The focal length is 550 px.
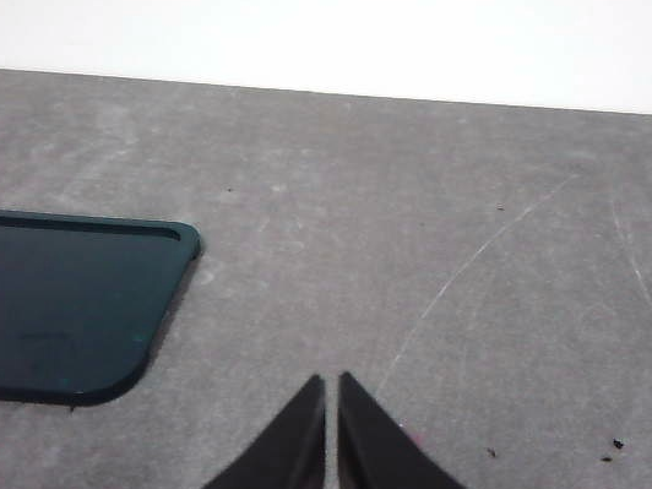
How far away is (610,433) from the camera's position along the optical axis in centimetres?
26.4

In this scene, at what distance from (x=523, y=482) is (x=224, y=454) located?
0.13m

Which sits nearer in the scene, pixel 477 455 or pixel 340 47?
pixel 477 455

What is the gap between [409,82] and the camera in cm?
68.5

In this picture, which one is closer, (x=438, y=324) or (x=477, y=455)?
(x=477, y=455)

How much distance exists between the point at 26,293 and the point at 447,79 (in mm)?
533

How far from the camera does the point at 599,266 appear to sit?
1.288 feet

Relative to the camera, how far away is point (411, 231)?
1.380ft

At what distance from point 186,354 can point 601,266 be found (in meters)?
0.29

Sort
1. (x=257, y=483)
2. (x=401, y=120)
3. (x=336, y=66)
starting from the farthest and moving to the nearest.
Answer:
(x=336, y=66) > (x=401, y=120) > (x=257, y=483)

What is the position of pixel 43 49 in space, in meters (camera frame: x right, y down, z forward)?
(-0.345, -0.238, 0.686)

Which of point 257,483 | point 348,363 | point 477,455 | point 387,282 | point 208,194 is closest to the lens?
point 257,483

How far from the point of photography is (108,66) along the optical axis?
27.28 inches

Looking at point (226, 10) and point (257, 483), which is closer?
point (257, 483)

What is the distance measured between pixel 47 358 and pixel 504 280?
27.8 centimetres

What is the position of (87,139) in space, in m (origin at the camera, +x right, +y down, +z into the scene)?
(-0.225, -0.100, 0.529)

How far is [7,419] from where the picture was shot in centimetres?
25.1

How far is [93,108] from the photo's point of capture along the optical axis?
60.2 centimetres

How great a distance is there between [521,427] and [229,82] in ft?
1.84

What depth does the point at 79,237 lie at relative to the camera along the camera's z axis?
37.8cm

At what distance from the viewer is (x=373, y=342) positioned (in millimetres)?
309

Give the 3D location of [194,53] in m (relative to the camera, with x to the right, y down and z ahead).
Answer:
(-0.160, -0.232, 0.680)

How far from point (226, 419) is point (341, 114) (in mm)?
448
